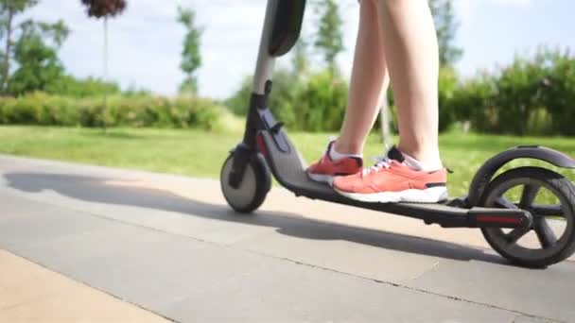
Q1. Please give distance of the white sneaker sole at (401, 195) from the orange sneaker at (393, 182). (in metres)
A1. 0.03m

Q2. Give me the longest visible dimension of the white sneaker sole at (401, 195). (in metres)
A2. 0.23m

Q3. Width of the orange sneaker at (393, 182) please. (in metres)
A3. 0.11m

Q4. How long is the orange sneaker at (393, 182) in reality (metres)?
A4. 0.24m

